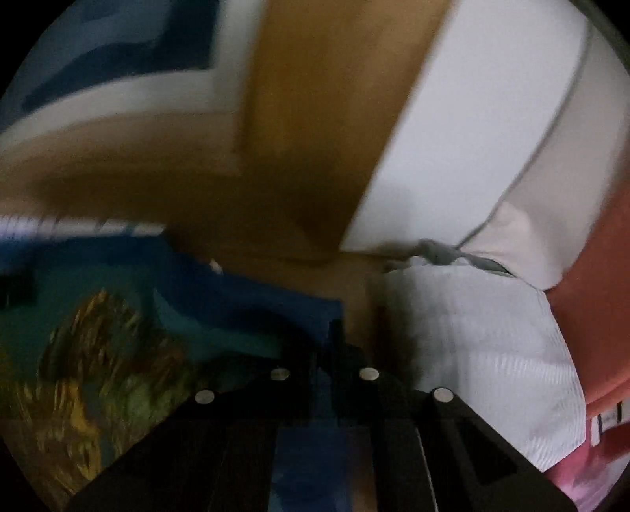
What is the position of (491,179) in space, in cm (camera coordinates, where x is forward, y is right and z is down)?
(18.6, 17.3, -8.5)

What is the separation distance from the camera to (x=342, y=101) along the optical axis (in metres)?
0.134

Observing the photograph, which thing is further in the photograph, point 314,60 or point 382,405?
point 314,60

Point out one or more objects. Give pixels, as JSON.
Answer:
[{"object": "white ribbed garment", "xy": [492, 355]}, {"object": "red cushion", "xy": [599, 295]}]

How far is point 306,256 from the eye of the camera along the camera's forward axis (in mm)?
246

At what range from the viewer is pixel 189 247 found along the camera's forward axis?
0.214 m

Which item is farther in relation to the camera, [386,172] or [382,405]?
[386,172]

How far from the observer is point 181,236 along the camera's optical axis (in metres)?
0.216

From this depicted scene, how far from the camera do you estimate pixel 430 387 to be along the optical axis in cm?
11.3

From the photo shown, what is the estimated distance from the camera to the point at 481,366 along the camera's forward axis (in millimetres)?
112

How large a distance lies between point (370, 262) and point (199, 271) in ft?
0.564

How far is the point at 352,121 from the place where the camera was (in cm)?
14.5

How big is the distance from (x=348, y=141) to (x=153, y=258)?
18.1 cm

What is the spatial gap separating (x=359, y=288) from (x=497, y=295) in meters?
0.132

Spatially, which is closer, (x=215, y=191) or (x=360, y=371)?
(x=360, y=371)

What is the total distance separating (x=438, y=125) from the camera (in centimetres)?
15.0

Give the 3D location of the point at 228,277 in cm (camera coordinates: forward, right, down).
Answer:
(19.5, -7.6, 1.1)

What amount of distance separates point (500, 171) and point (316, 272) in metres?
0.217
